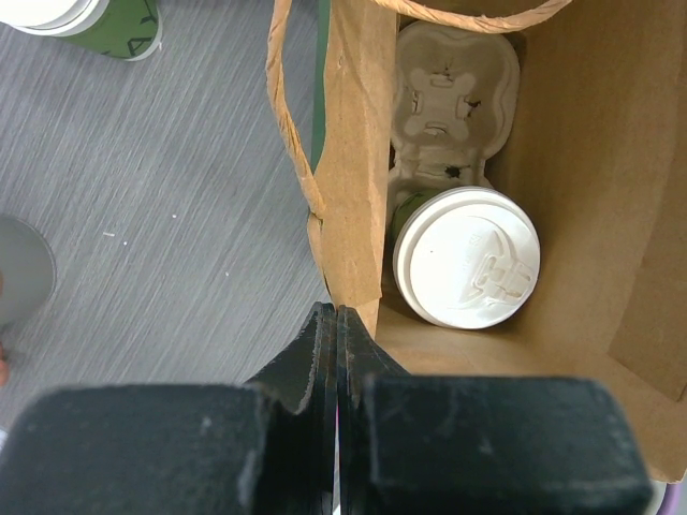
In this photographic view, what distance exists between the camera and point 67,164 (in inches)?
15.38

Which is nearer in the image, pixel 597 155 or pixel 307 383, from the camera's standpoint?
pixel 307 383

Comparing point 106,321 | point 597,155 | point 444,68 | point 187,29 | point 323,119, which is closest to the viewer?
point 323,119

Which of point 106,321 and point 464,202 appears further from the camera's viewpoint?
point 106,321

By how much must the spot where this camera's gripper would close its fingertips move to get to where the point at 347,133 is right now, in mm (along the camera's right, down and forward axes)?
(4, -65, 8)

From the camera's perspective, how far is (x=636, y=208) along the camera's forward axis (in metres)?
0.192

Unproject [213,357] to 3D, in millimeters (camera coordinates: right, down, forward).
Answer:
(-131, 97, 418)

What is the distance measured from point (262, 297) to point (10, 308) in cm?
21.5

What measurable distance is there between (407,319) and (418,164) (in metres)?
0.130

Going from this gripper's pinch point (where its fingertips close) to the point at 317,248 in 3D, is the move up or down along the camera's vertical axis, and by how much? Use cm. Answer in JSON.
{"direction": "up", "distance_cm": 2.2}

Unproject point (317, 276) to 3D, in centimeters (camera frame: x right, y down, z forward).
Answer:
(-2.6, 1.6, 40.0)

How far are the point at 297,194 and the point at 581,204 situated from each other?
0.772 ft

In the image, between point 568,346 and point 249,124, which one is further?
point 249,124

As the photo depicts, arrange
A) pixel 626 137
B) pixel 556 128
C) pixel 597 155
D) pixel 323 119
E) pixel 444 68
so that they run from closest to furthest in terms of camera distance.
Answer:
pixel 323 119, pixel 626 137, pixel 597 155, pixel 556 128, pixel 444 68

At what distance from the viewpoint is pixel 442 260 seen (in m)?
0.251

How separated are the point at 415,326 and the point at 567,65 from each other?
0.180 m

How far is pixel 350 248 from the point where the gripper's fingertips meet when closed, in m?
0.025

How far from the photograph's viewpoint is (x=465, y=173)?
333 millimetres

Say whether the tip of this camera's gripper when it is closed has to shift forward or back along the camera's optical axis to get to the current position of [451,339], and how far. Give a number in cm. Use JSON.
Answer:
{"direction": "forward", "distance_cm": 10.2}

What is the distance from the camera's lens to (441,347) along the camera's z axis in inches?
9.44

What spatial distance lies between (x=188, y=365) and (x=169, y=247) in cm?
12.0

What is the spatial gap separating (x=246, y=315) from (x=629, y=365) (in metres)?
0.315

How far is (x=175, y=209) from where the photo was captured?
1.294 ft

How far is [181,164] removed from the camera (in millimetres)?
387

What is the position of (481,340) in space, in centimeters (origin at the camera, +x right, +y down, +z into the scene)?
(8.3, 4.9, 25.6)

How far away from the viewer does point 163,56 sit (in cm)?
37.2

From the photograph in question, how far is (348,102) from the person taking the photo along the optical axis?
158 mm
